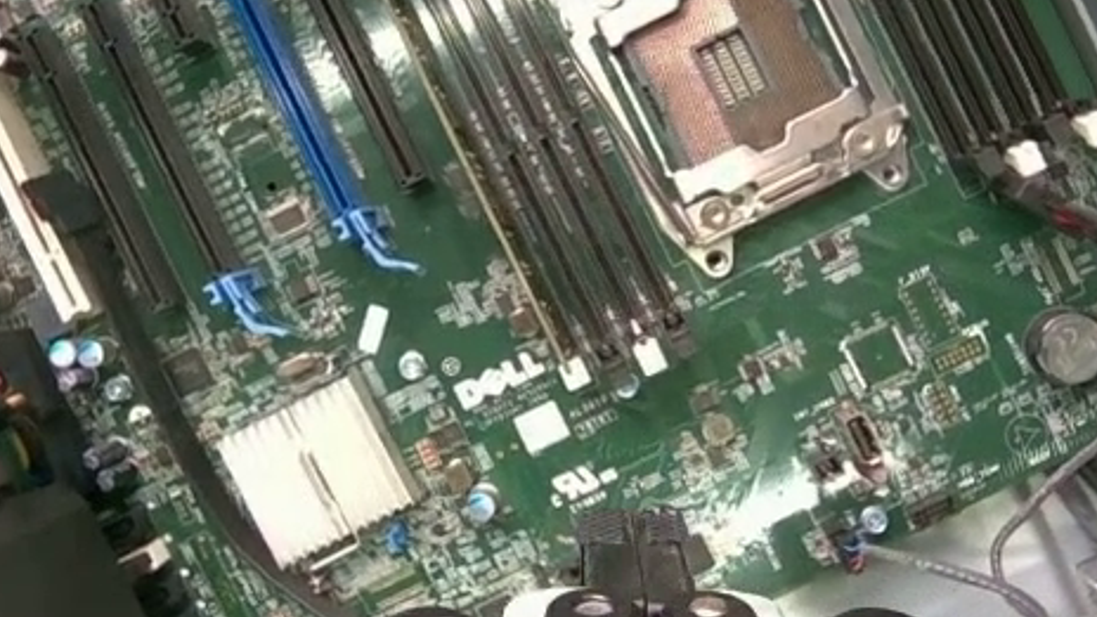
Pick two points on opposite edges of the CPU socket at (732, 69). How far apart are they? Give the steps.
Real span ≈ 7.7 cm
Opposite edges: (615, 129), (854, 9)
Span in pixels = √((854 − 615)² + (129 − 9)²) = 267 px
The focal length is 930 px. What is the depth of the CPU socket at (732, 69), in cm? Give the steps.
Depth = focal length × real span ÷ span in pixels = 930 × 7.7 ÷ 267 = 26.8 cm
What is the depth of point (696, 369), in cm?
27.2
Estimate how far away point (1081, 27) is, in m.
0.260
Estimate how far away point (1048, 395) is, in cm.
26.9
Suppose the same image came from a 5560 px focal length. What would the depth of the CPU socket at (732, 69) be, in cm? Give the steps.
Depth = focal length × real span ÷ span in pixels = 5560 × 7.7 ÷ 267 = 160.3 cm
